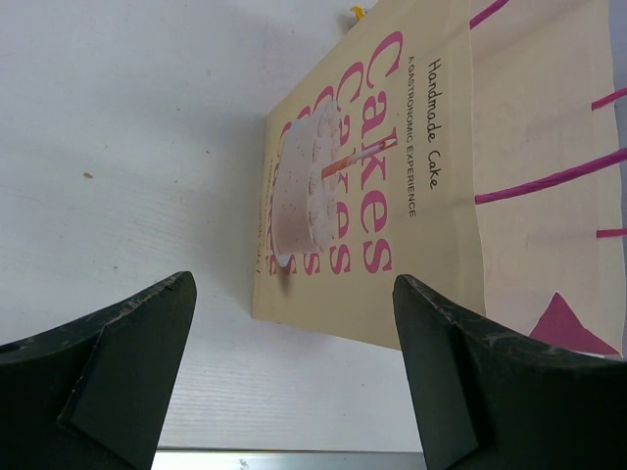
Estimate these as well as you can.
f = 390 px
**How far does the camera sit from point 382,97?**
Around 0.206 meters.

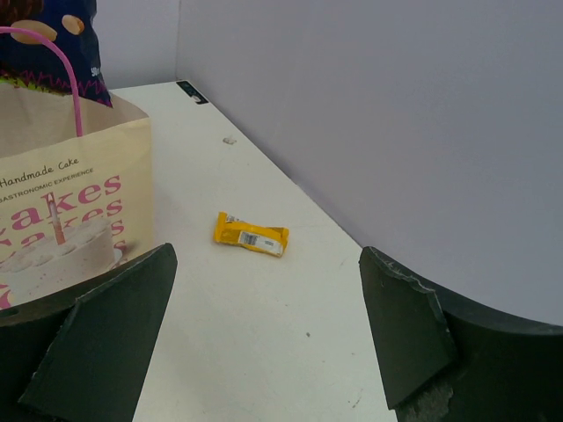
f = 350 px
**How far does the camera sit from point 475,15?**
Around 0.427 meters.

